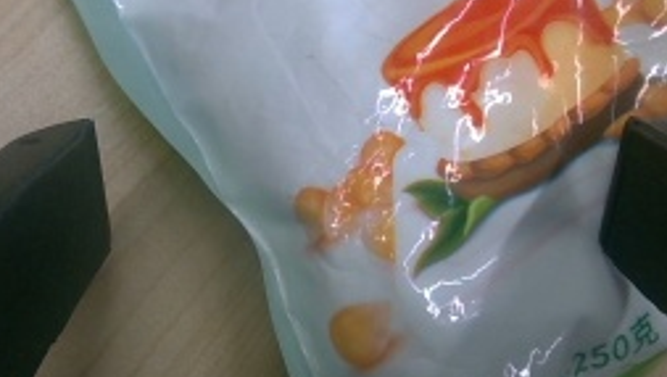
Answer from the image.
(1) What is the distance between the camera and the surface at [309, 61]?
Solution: 8.5 centimetres.
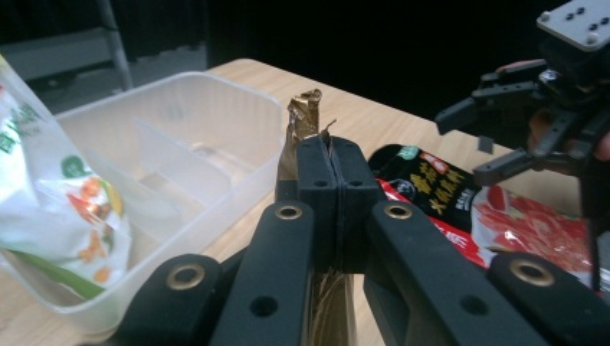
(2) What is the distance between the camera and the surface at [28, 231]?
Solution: 16.8 centimetres.
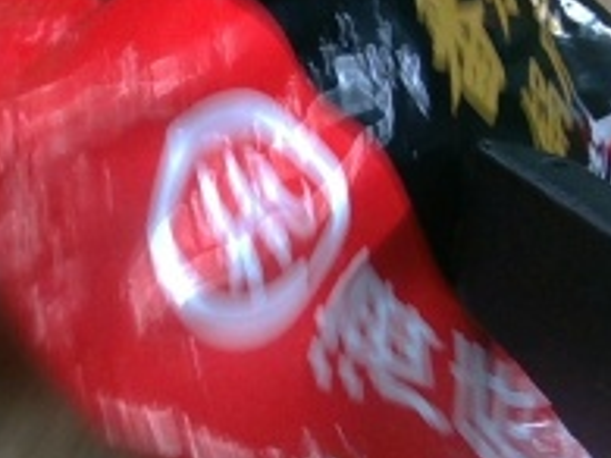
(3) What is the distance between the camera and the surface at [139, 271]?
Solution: 7.7 centimetres.
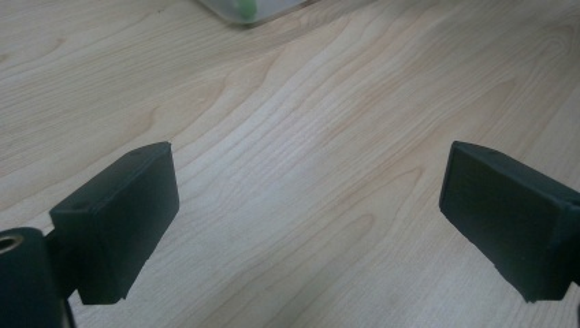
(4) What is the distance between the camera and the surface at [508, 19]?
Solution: 31.1 centimetres.
